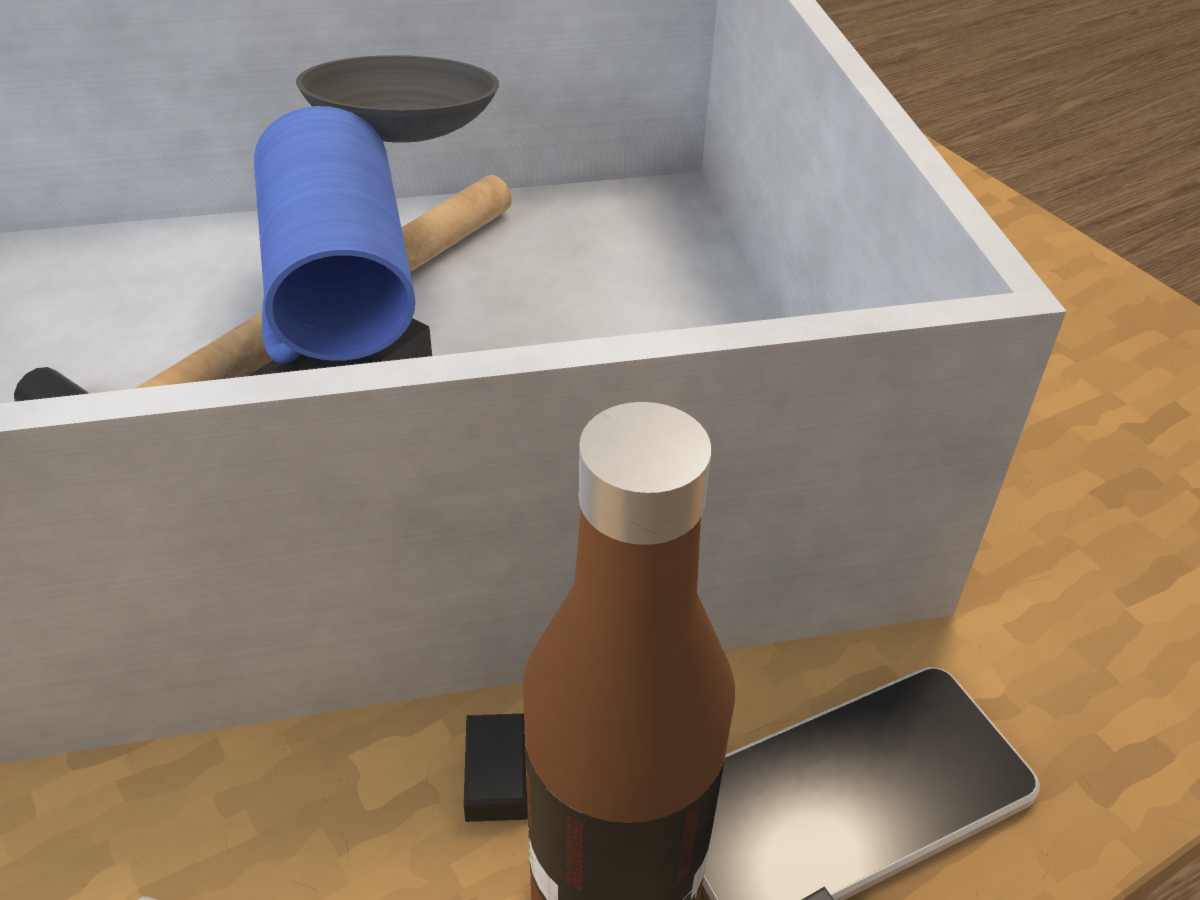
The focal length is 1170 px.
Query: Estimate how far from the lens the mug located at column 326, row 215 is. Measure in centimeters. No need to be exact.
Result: 51 cm
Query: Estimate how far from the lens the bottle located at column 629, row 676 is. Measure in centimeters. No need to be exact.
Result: 30 cm
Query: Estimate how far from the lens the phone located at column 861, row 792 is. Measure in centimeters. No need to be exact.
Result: 45 cm
